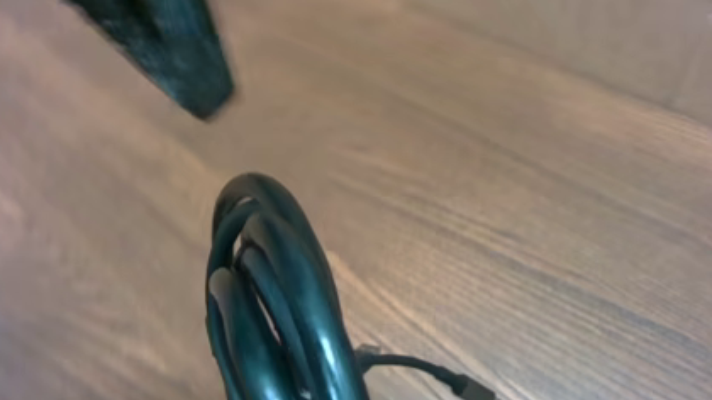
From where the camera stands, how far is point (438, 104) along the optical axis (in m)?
0.63

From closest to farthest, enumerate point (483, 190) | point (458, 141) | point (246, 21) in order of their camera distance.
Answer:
point (483, 190), point (458, 141), point (246, 21)

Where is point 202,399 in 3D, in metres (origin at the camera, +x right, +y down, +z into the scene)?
(-0.117, 0.152, 0.417)

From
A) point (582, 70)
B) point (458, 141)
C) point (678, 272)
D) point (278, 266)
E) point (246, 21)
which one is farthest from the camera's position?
point (246, 21)

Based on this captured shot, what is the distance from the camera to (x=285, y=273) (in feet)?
0.27

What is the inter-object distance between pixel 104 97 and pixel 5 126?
114 mm

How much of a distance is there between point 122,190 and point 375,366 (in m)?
0.33

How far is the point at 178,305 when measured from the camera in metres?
0.47

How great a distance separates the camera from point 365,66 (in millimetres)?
686

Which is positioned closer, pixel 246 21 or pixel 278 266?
pixel 278 266

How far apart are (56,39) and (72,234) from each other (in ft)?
1.23

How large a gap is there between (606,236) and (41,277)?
515 millimetres

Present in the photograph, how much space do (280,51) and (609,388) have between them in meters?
0.55

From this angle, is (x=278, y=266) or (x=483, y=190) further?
(x=483, y=190)

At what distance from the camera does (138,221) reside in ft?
1.78

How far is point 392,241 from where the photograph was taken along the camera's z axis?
50.4 cm

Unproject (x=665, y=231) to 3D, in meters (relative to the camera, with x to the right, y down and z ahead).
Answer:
(0.283, 0.029, 0.488)

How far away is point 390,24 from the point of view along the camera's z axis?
2.450 ft

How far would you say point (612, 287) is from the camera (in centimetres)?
45.3

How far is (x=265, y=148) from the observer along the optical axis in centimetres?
60.0

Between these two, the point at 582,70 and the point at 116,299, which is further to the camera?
the point at 582,70

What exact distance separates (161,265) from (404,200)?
233 millimetres

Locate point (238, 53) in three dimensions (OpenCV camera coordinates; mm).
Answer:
(-151, -188, 724)
